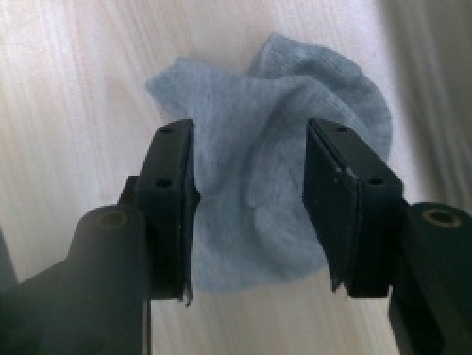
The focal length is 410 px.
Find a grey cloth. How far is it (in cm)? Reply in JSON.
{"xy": [250, 112], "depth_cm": 12.1}
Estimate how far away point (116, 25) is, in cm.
16.3
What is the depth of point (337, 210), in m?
0.083
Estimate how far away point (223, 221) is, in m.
0.137
